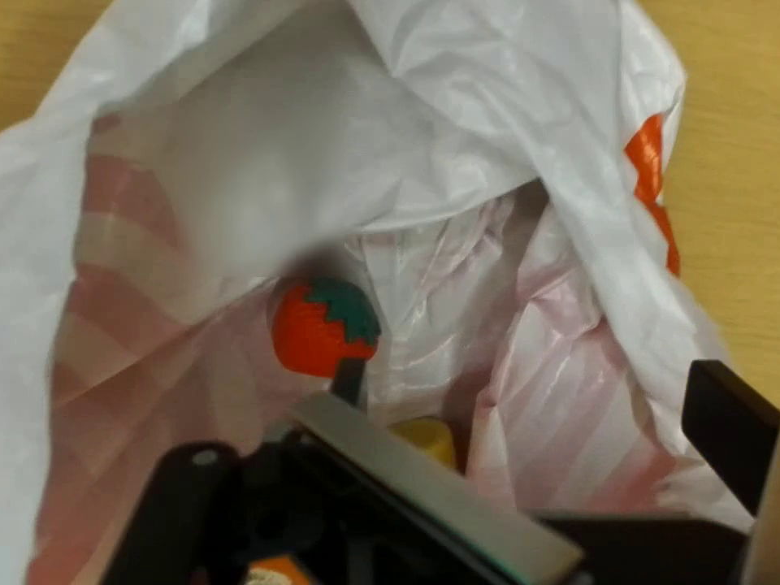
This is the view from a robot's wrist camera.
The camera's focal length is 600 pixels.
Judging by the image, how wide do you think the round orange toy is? 1.7 in.
